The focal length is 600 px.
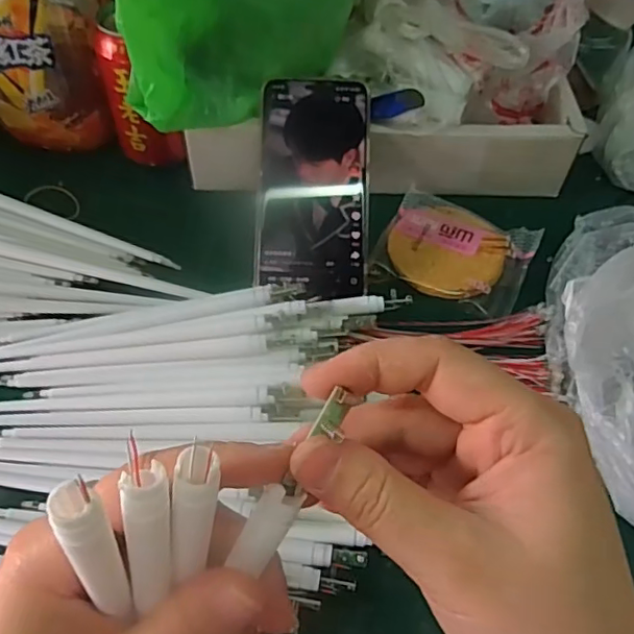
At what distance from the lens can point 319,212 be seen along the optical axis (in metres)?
0.42

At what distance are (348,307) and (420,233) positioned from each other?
106mm

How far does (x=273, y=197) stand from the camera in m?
0.42

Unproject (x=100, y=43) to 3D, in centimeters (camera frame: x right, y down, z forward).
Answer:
(-15.5, -19.6, 43.0)

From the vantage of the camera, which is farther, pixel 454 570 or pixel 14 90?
pixel 14 90

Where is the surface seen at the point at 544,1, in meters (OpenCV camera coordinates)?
(0.198, -0.274, 0.521)

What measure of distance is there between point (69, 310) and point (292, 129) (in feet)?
0.66

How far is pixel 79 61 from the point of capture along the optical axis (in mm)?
451

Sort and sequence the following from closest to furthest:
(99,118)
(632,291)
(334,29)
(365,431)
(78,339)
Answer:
(365,431), (632,291), (78,339), (334,29), (99,118)

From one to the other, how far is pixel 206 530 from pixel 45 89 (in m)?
0.41

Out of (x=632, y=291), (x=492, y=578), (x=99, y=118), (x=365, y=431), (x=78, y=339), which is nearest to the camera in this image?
(x=492, y=578)

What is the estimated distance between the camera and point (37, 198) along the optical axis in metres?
0.48

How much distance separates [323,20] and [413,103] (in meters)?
0.09

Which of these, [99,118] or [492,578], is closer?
[492,578]

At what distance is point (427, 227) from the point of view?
45.8 centimetres

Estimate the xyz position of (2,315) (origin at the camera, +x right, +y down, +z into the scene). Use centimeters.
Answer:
(-21.0, -0.1, 40.0)

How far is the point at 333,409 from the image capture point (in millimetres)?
167

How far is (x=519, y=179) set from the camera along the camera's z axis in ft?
1.59

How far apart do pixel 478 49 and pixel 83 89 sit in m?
0.30

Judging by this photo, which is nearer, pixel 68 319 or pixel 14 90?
pixel 68 319

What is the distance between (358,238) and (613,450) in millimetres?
206

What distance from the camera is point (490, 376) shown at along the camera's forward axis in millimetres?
161

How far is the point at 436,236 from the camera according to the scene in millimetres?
452
